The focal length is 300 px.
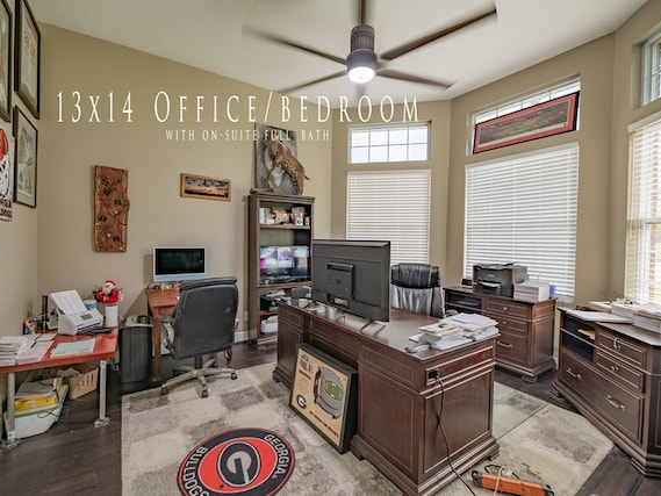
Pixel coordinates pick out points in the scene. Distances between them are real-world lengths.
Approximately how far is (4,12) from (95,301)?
2294 mm

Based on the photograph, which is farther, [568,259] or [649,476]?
[568,259]

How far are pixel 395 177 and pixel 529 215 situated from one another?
182cm

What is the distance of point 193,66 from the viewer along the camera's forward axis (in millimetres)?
3676

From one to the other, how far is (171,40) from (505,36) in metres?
3.42

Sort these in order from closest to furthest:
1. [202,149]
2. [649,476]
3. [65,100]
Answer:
1. [649,476]
2. [65,100]
3. [202,149]

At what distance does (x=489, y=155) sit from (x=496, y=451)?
342 cm

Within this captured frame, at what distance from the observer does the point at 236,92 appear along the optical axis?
13.1 ft

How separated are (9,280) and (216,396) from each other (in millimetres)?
1819

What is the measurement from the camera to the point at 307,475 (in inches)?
69.1

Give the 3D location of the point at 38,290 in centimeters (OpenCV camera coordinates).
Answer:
(-287, 42, 283)

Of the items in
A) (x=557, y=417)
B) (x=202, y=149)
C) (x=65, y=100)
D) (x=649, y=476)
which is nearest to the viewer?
(x=649, y=476)

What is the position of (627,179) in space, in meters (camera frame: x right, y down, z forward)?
(2.72, -0.63, 2.92)

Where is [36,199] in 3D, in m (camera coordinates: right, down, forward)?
(-2.84, -0.47, 2.78)

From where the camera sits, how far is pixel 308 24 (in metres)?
2.79

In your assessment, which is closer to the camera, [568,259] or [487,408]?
[487,408]

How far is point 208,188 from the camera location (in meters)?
3.83

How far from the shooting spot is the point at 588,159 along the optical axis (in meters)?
3.26

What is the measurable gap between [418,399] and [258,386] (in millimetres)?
1771

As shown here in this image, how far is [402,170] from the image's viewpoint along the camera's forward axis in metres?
4.65

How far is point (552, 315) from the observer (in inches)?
132

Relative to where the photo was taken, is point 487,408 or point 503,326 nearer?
point 487,408

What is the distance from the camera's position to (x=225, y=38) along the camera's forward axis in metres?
3.12
